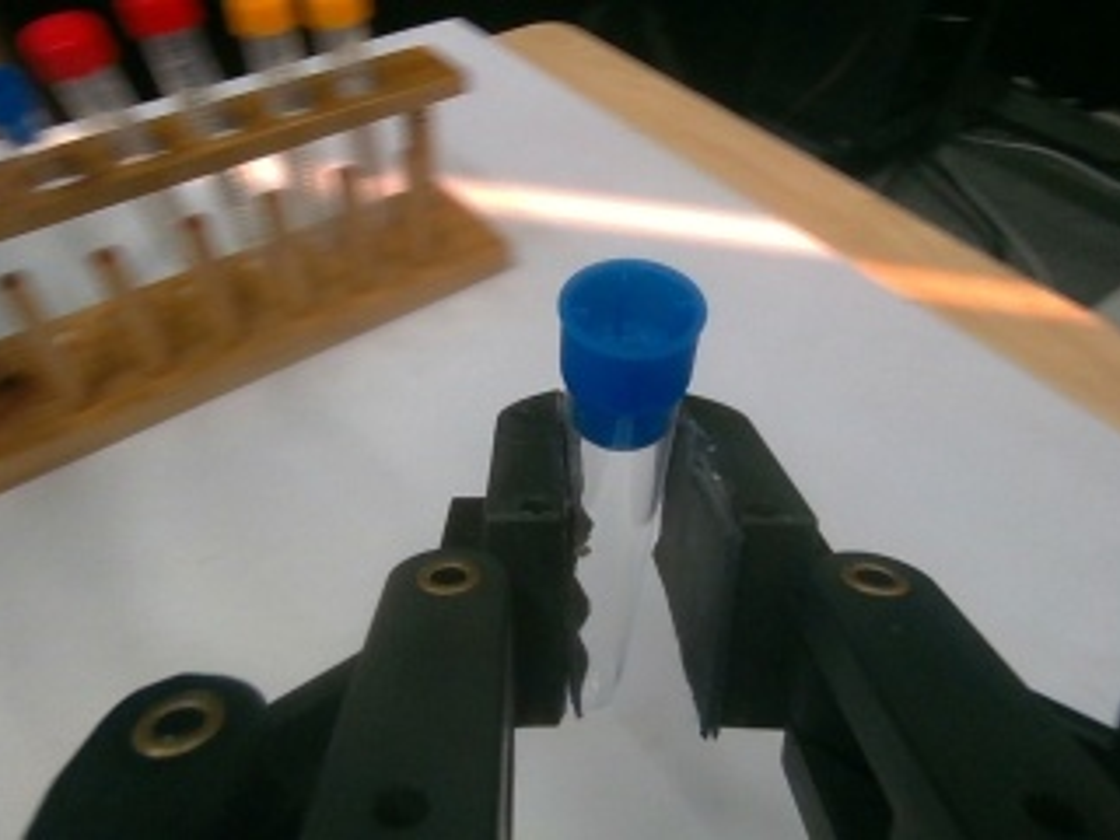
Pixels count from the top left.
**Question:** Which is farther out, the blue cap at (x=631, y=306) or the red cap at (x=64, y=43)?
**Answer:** the red cap

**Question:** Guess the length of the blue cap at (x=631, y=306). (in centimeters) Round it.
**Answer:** 2 cm

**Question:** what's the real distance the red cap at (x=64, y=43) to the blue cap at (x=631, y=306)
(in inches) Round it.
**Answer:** 10 in

